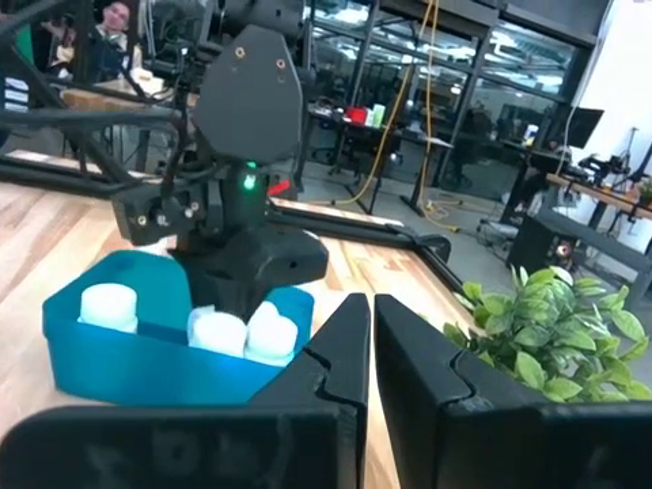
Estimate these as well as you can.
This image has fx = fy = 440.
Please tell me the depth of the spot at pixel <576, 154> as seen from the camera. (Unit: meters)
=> 3.503
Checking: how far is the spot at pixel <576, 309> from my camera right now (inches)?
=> 12.4
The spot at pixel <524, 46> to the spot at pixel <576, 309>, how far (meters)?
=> 5.016
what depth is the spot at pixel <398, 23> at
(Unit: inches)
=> 165.5
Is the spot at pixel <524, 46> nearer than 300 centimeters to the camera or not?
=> no
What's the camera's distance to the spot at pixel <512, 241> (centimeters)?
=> 373.2
